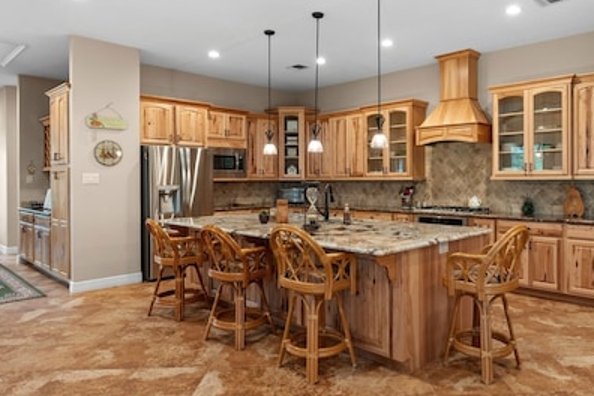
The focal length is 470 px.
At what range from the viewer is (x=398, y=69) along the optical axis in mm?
6763

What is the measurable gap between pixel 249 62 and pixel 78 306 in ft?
12.1

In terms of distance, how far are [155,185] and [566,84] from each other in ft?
16.3

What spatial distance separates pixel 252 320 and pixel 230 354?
46cm

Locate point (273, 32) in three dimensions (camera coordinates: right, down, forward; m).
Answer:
(-0.24, -1.86, 5.27)

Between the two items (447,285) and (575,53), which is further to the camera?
(575,53)

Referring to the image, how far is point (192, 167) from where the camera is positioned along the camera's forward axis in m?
6.39

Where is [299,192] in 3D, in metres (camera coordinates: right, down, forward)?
(0.08, -0.10, 8.22)

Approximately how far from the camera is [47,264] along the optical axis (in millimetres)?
6725

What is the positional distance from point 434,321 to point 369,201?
4.36m

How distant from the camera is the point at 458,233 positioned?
11.1 ft

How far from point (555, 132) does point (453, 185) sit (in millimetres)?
1640

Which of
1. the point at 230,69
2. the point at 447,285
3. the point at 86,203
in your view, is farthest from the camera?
the point at 230,69

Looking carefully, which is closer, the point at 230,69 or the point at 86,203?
the point at 86,203

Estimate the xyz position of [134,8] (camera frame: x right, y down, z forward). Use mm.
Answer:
(-1519, -1815, 4682)

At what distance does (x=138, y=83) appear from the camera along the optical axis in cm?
613

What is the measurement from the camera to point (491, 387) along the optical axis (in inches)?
109

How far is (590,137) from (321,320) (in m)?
3.45

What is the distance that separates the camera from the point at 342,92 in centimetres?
781

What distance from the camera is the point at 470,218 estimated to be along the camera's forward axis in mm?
5302

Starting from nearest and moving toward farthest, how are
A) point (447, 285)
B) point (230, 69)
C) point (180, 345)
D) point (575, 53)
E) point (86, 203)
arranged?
point (447, 285)
point (180, 345)
point (575, 53)
point (86, 203)
point (230, 69)

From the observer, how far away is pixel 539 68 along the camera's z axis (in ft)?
17.1
